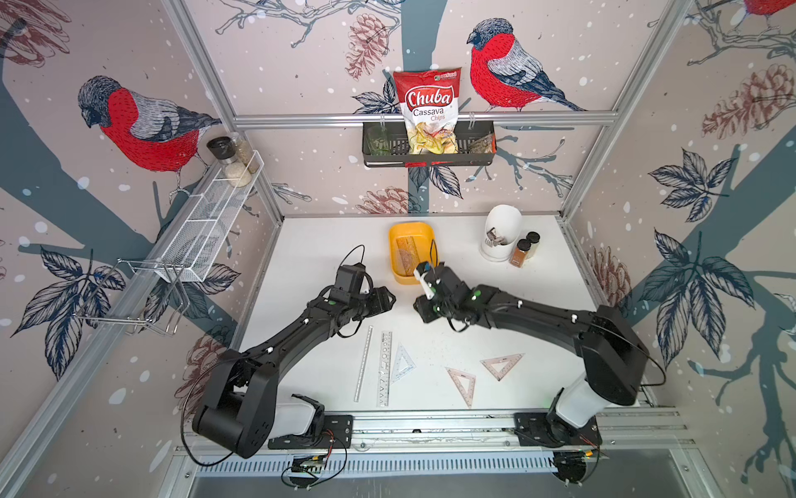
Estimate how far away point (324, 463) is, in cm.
70.7
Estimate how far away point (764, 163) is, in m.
0.575
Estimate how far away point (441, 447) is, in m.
0.731
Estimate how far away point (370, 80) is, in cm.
89.1
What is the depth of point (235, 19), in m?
0.768
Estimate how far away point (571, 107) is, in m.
0.956
